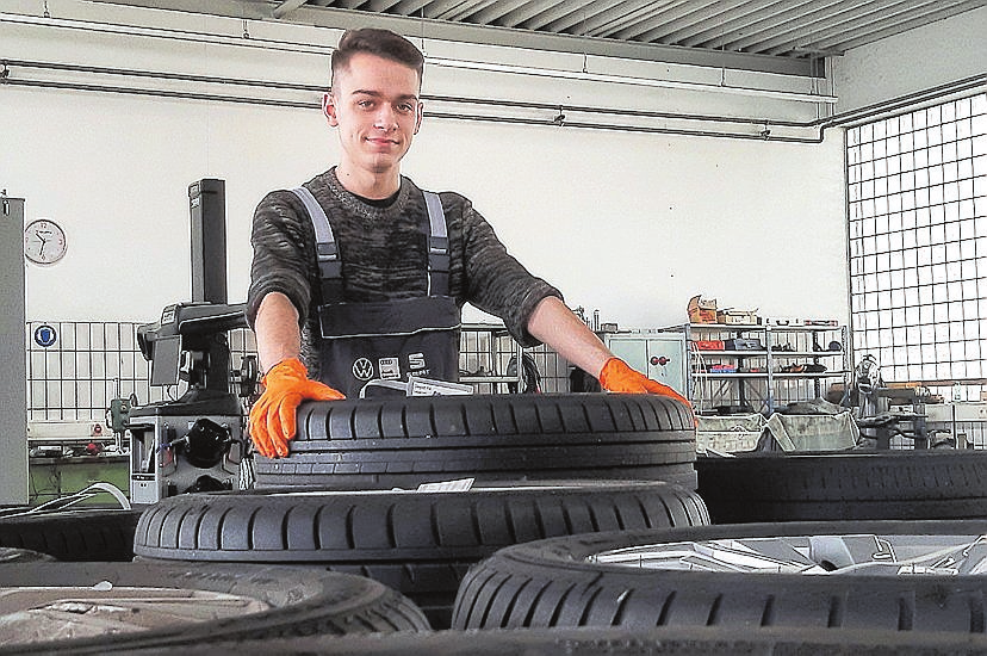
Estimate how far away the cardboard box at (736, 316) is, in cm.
1011.7
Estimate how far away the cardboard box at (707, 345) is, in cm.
982.8
